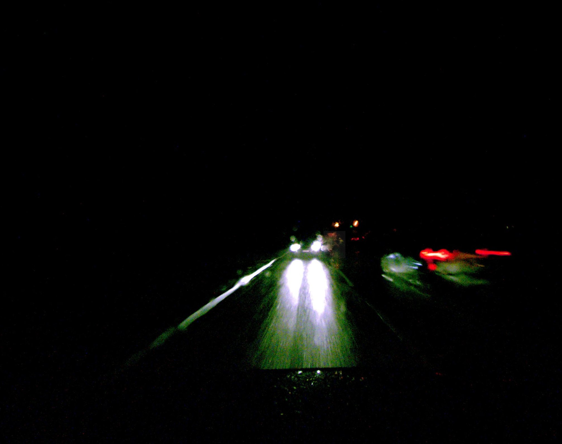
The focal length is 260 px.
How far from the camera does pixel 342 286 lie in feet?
26.9

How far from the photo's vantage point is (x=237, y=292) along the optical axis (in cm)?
801

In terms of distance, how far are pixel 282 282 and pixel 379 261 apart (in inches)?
346

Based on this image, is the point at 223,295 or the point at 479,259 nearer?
the point at 479,259

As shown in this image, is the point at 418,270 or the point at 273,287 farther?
the point at 273,287

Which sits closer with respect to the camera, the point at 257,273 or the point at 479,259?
the point at 479,259

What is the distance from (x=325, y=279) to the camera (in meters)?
9.51

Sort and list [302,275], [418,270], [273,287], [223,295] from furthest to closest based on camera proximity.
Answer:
1. [302,275]
2. [273,287]
3. [223,295]
4. [418,270]

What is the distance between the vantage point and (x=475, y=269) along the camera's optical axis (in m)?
4.23

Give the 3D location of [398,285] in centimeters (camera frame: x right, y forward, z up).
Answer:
(355, 731, -190)

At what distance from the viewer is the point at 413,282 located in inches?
243

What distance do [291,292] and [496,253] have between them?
528cm

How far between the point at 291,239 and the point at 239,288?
1521 inches

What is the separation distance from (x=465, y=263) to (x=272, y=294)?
511 cm

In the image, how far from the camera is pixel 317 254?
70.7ft

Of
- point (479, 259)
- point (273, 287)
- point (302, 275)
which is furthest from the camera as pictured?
point (302, 275)

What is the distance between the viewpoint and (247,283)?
9.47 metres

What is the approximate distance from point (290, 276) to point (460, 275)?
720 centimetres

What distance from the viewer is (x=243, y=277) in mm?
9892

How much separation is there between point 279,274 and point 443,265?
25.4 ft

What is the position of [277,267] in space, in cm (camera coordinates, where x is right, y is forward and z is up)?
(-23, 1439, -254)

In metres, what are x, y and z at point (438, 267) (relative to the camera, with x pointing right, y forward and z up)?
(3.22, 4.87, -0.92)

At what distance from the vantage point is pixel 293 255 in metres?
23.3
